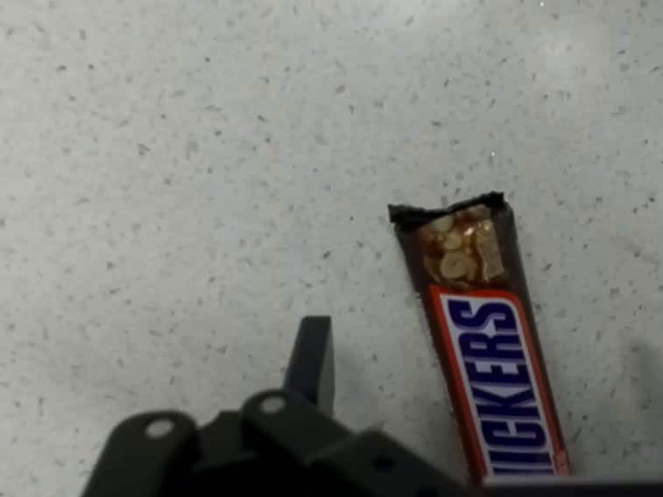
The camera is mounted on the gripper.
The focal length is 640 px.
Along the viewing direction, how far away is the candy bar at (488, 344)? [cm] Return JSON.
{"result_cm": 17.8}
Is it more than 8.5 cm from the camera to the spot at (143, 132)? Return JSON.
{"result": true}
What's the depth of the spot at (149, 340) in this frame? [cm] Return JSON.
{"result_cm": 21.0}
The spot at (556, 339) is less than 10 cm from camera, true? Return JSON.
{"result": false}
Measure the spot at (556, 339) to the candy bar at (488, 344), straight line. [cm] Return JSON.
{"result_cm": 3.2}
I'd like the distance from the camera to the spot at (379, 423). [cm] Return JSON.
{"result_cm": 20.5}
